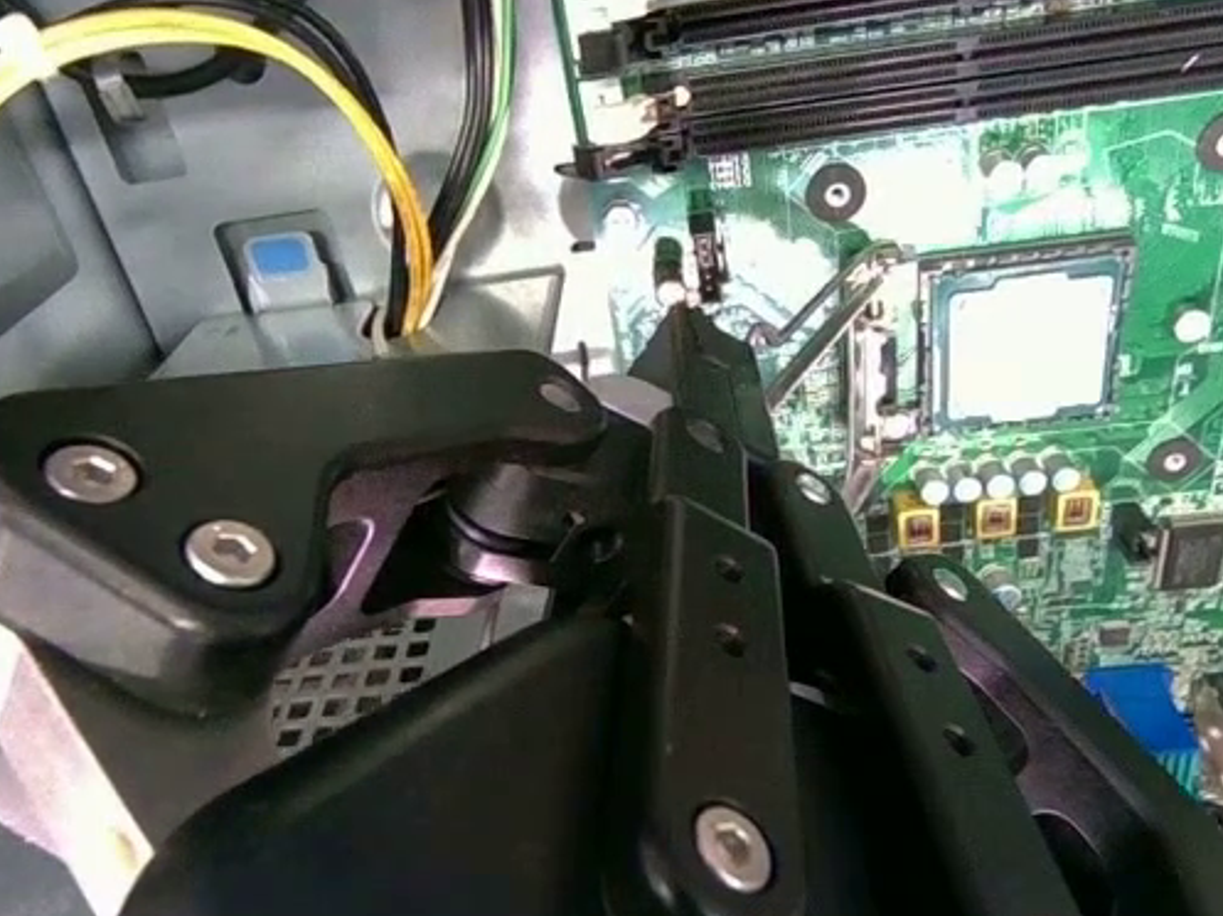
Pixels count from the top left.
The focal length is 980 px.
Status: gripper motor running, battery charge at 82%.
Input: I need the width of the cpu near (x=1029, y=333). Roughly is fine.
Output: 38 millimeters
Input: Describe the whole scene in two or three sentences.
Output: A black robotic gripper reaches into an open computer case, with its jaws near a green circuit board. The board holds a square metal-topped processor, long black memory slots and several small components. Yellow, black and green cables run over the grey metal of the case at the upper left.
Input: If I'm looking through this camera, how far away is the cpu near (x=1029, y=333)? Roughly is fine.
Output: 204 millimeters
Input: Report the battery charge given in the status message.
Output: 82%
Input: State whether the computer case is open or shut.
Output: The case is open, with the circuit board inside exposed.
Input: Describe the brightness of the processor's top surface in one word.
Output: Overexposed
